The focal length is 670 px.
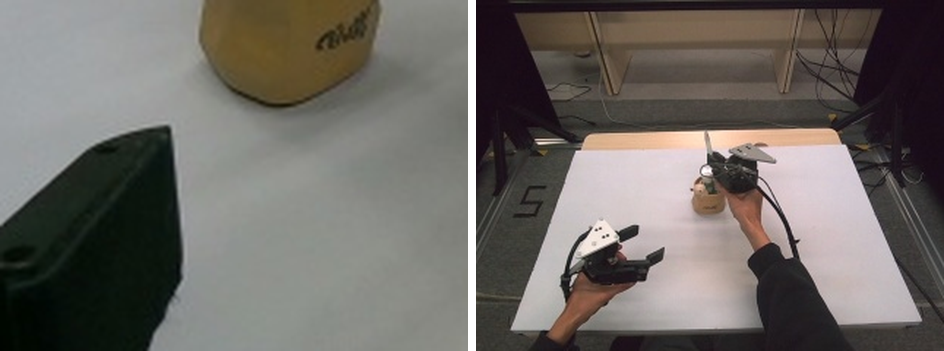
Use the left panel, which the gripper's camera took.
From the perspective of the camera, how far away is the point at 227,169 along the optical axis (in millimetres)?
275

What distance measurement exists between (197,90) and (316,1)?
75 millimetres

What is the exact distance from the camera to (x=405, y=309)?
8.81 inches

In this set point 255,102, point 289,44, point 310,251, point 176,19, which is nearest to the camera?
point 310,251

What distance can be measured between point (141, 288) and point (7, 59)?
265 mm

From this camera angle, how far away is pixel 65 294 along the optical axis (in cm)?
7.3

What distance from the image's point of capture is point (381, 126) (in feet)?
0.95

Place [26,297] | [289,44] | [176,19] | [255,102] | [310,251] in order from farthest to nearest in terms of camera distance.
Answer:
[176,19] → [255,102] → [289,44] → [310,251] → [26,297]

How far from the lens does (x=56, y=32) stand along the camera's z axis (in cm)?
34.6

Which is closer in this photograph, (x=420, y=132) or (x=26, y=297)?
(x=26, y=297)

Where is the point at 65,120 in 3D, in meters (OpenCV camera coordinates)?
(-0.069, -0.024, 0.299)

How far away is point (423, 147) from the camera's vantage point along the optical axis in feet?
0.91

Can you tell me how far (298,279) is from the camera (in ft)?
0.77

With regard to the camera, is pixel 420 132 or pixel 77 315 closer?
pixel 77 315

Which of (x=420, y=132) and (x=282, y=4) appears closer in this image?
(x=282, y=4)

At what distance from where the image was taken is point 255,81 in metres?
0.29

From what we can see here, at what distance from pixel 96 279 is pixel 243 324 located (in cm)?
15.2

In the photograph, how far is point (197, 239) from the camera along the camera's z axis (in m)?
0.25

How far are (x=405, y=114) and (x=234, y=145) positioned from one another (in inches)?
3.09

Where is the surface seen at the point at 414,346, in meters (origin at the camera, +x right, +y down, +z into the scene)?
(0.059, 0.056, 0.214)

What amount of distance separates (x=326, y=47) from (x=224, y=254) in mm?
99

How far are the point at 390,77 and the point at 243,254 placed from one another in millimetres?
124

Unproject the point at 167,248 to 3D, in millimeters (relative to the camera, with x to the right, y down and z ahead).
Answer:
(-9, 10, 99)
